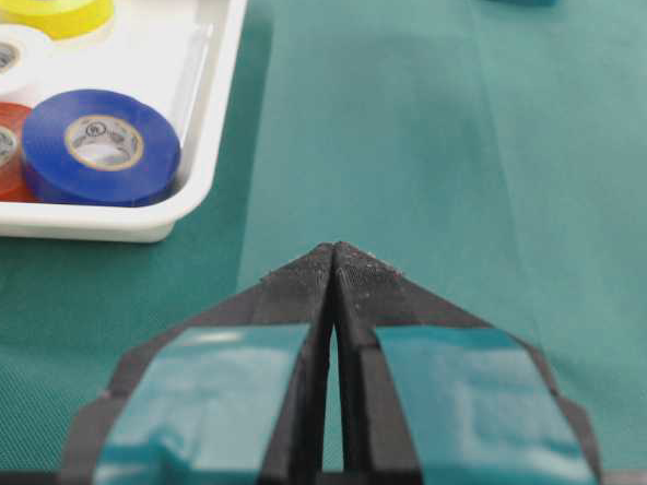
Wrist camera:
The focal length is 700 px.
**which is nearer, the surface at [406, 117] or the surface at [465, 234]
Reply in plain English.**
The surface at [465, 234] is the nearer one.

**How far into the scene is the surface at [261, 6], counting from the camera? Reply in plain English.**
It's 17.8 inches away.

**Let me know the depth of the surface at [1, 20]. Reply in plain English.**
Depth: 16.2 inches.

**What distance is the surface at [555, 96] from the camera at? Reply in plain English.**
Roughly 15.7 inches from the viewpoint.

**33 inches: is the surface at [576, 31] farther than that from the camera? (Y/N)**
N

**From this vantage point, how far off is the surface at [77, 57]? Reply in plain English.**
Somewhere near 15.8 inches.

